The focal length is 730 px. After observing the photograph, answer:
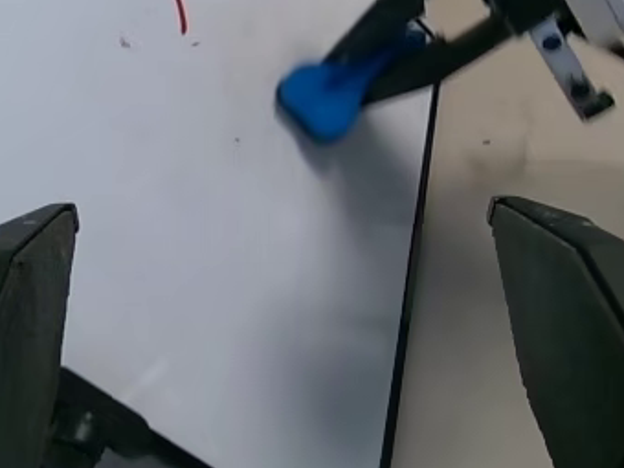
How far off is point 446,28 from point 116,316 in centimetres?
29.9

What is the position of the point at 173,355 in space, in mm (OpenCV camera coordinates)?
(-39, 33, 201)

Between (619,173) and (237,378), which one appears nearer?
(237,378)

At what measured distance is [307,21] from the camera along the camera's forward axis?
1.031 ft

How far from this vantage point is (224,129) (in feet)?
0.824

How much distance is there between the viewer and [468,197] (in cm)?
33.6

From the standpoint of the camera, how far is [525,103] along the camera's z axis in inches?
15.06

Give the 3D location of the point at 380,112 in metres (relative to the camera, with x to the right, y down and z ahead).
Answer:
(0.030, -0.055, 0.333)

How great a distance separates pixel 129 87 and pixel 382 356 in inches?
5.13

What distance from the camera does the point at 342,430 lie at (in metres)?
0.239

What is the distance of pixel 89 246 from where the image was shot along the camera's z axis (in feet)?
0.633

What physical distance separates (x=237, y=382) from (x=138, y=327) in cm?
3.6

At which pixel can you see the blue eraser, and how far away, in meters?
(327, 98), 0.291 meters

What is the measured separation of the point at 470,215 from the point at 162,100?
6.12 inches

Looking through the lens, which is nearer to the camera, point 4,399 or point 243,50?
point 4,399

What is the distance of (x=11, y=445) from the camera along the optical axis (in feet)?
0.279

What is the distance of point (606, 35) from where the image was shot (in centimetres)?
20.5
